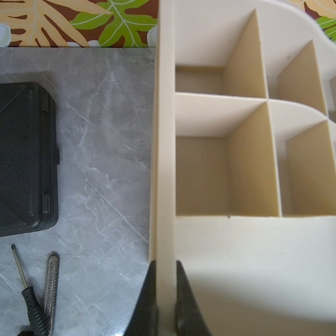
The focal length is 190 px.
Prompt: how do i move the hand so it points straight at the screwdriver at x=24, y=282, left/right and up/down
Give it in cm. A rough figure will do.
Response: left by 23 cm, down by 21 cm

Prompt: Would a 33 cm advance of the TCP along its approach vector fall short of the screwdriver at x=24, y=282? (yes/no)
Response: no

